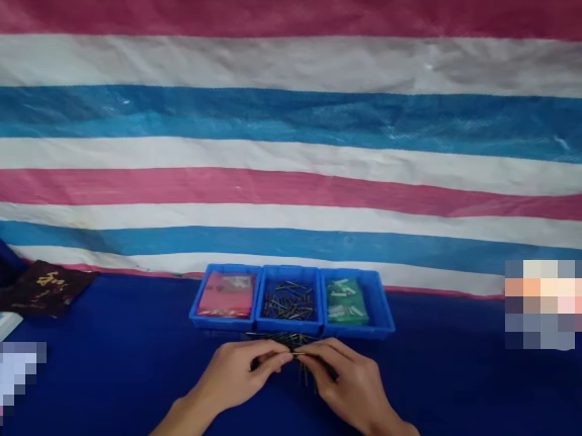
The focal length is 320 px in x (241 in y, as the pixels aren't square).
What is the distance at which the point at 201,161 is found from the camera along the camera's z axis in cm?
44.7

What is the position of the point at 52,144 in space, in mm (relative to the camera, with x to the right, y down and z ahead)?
(-320, -131, 401)

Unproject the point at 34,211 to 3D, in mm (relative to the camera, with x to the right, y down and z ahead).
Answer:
(-406, -17, 454)

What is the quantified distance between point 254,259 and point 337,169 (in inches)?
9.37

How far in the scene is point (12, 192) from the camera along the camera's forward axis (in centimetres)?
43.6

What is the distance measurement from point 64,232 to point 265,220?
346 mm

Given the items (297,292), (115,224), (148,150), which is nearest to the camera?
(148,150)

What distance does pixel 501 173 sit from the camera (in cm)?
42.1

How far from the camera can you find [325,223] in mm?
526

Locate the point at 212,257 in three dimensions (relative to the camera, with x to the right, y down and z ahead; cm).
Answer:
(-14.0, 9.4, 54.4)

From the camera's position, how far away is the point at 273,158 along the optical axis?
0.445m

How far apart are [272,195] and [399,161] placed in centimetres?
17.7

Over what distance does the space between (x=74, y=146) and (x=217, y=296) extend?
0.343 m

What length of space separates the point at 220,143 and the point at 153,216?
0.186 m

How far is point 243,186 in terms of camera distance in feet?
1.567

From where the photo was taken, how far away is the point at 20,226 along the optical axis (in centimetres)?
48.9

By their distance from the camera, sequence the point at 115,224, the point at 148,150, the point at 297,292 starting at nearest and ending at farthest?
the point at 148,150, the point at 115,224, the point at 297,292

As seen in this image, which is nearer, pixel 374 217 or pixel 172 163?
pixel 172 163

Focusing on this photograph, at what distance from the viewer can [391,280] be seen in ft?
1.876

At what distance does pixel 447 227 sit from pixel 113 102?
1.686ft

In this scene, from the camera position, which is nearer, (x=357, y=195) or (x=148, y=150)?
(x=148, y=150)

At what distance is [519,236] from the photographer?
20.31 inches
